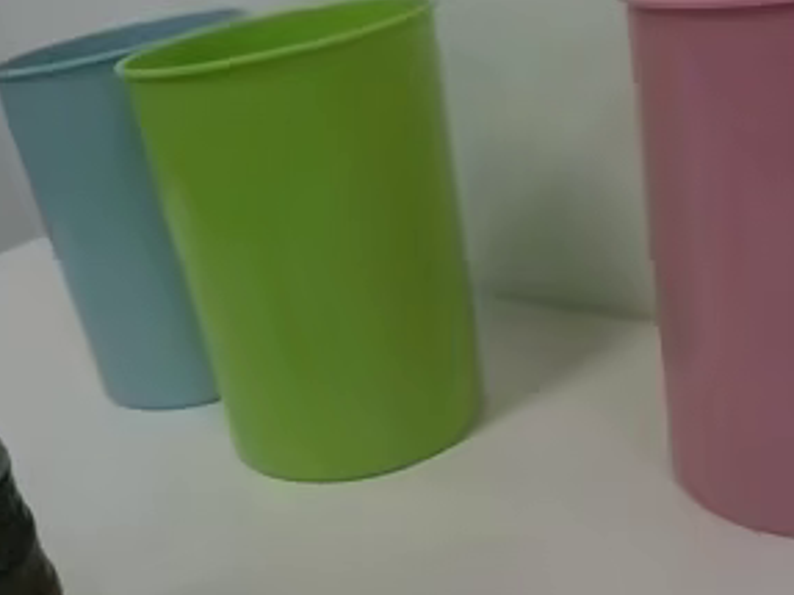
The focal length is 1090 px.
1. If the lime green bin at x=314, y=211 marks the destination, how far should the light blue bin at x=73, y=134 travel left/right, up/down and forward/back as the camera sees it? Roughly is fine.
Right 143 mm, then down 69 mm, then back 112 mm
2. From this view, does the lime green bin at x=314, y=211 appear narrower than 300 mm? (yes/no)
Yes
